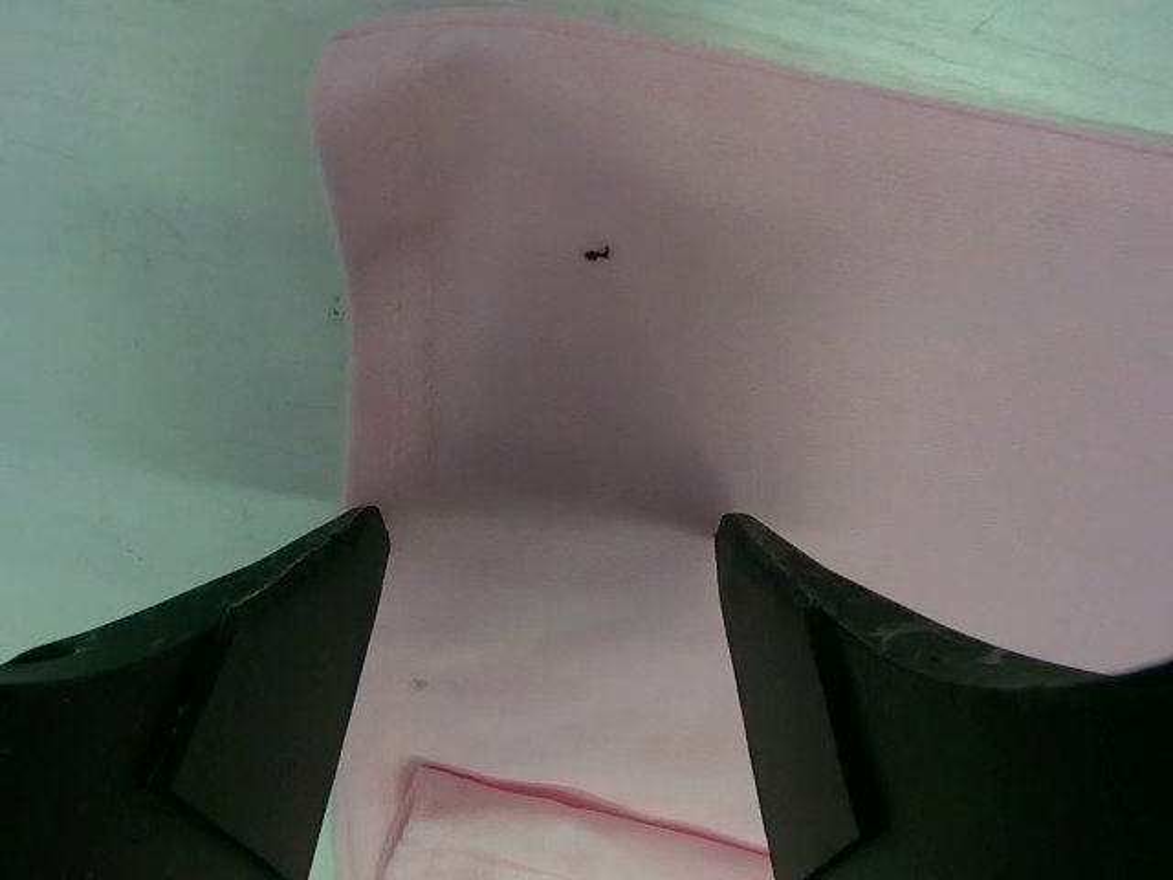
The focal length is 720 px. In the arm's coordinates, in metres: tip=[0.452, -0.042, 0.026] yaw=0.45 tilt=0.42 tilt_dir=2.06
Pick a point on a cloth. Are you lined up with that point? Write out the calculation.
Cloth: at (673, 285)
Going straight down, the gripper lands at: (548, 509)
Gap right in the picture ≈ 0.023 m
Gap up in the picture ≈ 0.050 m
Picture right, in the arm's axes = (cos(yaw), sin(yaw)) = (cos(0.45), sin(0.45)) = (0.900, 0.435)
Picture up, in the arm's axes = (-sin(yaw), cos(yaw)) = (-0.435, 0.900)
Move = gap right × picture right + gap up × picture up = 0.023 × (0.900, 0.435) + 0.050 × (-0.435, 0.900) = (-0.001, 0.055) m
Target = tip + move = (0.452, -0.042) + (-0.001, 0.055) = (0.451, 0.013) m
Length of the move = √((-0.001)² + 0.055²) = 0.055 m
Lined up (within 0.02 m)? 0.055 ≥ 0.02, so no
